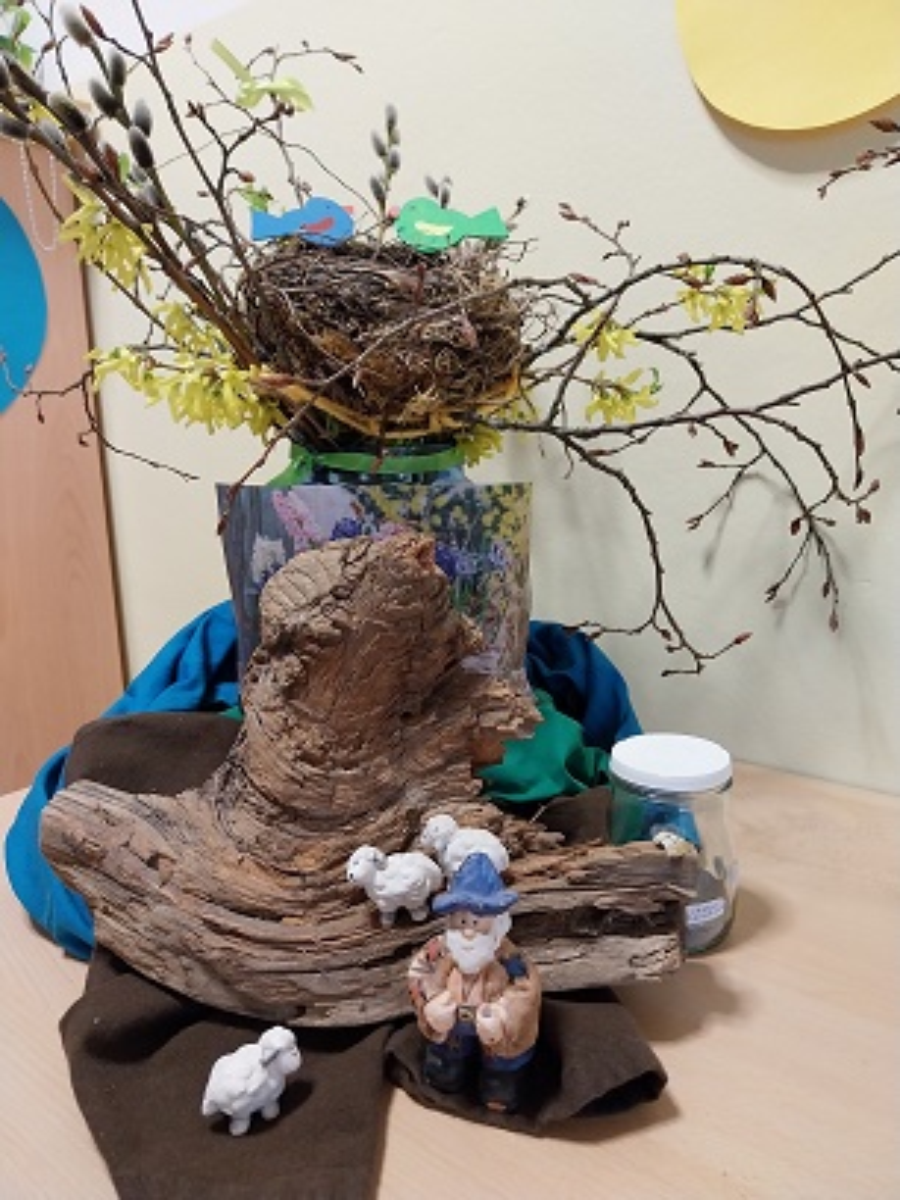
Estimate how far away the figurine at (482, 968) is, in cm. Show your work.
Edge pixels: (467, 857), (513, 1111)
True size ≈ 11.8 cm
Size in pixels = √((513 - 467)² + (1111 - 857)²) = 258 px
Focal length ≈ 900 px
Depth = focal length · true size / size in pixels = 900 · 11.8 / 258 = 41.2 cm
